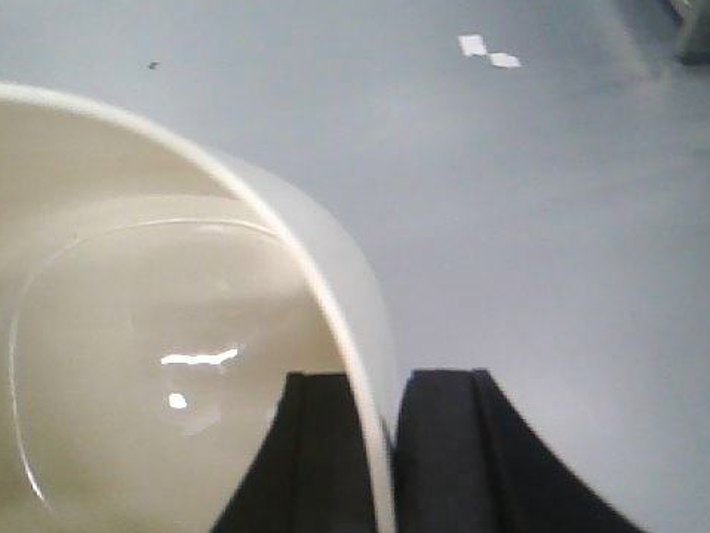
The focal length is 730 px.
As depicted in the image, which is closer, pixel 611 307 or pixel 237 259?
pixel 237 259

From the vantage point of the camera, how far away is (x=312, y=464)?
3.90 inches

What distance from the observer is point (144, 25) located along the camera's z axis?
1.509m

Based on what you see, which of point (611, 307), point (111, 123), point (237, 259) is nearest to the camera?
point (111, 123)

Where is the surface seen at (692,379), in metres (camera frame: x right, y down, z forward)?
(0.549, 0.184, 1.190)

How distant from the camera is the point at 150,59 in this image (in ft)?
4.843

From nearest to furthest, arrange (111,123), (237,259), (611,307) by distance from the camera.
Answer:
1. (111,123)
2. (237,259)
3. (611,307)

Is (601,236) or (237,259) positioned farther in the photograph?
(601,236)

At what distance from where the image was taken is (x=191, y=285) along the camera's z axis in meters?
0.221

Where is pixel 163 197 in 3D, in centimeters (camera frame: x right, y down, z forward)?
(-4.8, -1.8, 18.7)

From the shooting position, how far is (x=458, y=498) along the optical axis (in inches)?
3.63

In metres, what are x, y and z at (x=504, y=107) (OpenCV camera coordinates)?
(0.301, -0.321, 1.450)

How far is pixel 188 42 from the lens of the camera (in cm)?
150.5

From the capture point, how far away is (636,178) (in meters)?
1.342

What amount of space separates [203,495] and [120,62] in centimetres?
140.0

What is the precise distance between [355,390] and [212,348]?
129 mm

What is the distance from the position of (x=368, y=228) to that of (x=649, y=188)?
532mm

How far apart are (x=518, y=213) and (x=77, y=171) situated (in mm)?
1230

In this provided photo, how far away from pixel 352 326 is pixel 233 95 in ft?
4.754

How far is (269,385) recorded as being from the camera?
21.2cm

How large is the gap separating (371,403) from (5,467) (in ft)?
0.545

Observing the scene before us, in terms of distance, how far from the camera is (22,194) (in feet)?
0.578

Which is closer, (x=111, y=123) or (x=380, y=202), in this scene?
(x=111, y=123)
